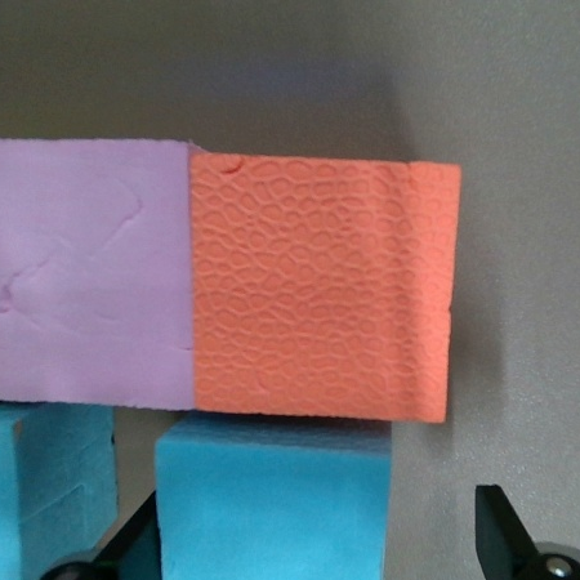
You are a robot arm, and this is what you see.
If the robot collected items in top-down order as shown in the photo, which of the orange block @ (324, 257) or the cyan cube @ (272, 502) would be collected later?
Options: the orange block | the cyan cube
the cyan cube
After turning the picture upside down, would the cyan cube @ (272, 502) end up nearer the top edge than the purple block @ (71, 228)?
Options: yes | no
yes
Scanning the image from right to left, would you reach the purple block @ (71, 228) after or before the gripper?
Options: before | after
after
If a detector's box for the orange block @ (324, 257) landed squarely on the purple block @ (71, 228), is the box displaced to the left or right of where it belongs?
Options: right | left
left
